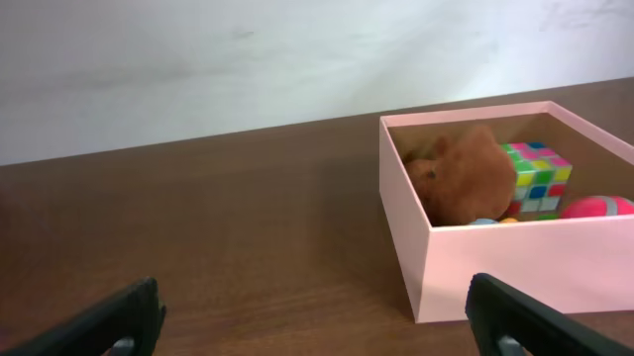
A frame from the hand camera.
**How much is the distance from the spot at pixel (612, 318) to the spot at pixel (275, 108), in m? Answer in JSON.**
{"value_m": 0.520}

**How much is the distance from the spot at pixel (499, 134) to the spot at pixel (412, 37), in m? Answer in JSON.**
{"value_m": 0.280}

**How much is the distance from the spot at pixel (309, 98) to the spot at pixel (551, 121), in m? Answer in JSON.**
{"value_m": 0.374}

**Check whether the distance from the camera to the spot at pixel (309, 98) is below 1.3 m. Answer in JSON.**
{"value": true}

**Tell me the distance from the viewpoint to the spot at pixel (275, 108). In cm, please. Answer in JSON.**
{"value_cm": 59.3}

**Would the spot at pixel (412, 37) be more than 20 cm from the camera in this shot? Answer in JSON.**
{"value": true}

